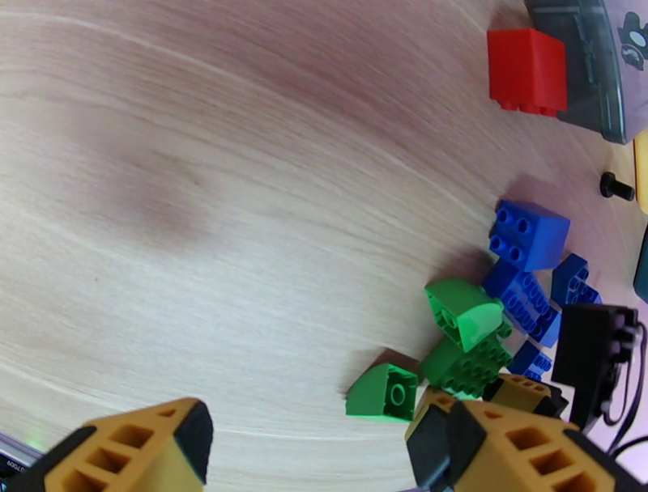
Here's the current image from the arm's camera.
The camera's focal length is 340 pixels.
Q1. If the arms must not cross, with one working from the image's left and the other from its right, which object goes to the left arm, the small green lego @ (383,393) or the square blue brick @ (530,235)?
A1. The small green lego

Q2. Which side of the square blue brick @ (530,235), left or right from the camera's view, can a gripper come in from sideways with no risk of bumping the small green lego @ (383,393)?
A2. Right

